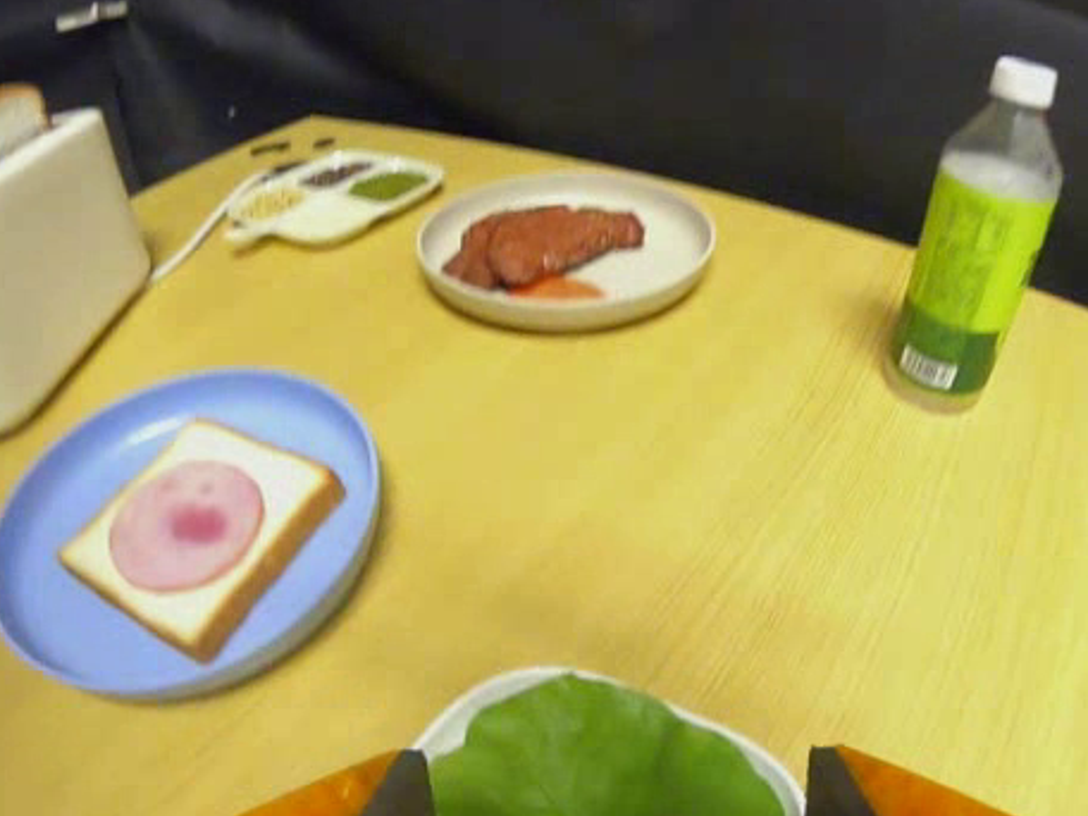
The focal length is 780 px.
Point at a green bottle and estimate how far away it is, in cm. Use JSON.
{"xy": [1003, 163], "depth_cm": 31.4}
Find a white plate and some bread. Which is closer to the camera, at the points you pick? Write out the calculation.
White plate: pixel (643, 275), depth ≈ 50.6 cm
Bread: pixel (110, 557), depth ≈ 28.2 cm
Depths: 28.2 < 50.6
Answer: bread
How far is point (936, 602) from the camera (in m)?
0.312
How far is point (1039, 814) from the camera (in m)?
0.229
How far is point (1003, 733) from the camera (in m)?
0.259
